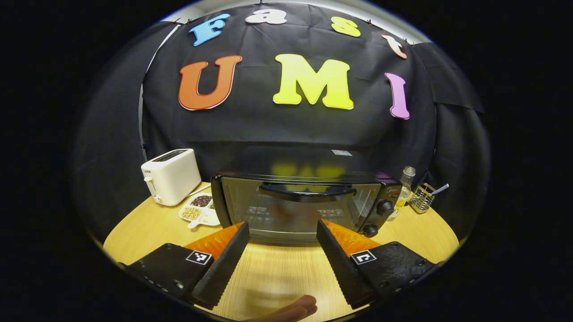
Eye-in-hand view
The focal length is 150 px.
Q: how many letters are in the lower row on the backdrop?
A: there are three letters in the lower row.
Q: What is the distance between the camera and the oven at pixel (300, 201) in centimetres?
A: 17.7
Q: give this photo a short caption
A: gripper facing a black countertop appliance
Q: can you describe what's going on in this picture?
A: it's a fisheye view from a gripper facing a black toaster oven on a light wooden table, with a white toaster and a tray of food on the left and a few small items on the right. colorful letters hang on a black cloth backdrop behind it. part of a person's hand shows at the bottom edge.
